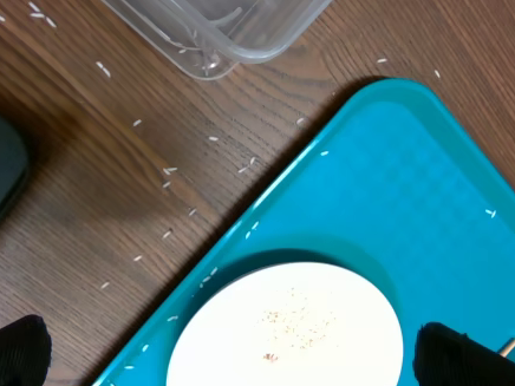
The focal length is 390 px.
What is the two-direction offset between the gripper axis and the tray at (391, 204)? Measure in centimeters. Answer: right by 12.2 centimeters / down by 6.0 centimeters
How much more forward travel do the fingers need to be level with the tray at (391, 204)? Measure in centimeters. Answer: ~19.5 centimeters
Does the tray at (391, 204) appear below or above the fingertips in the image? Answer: above
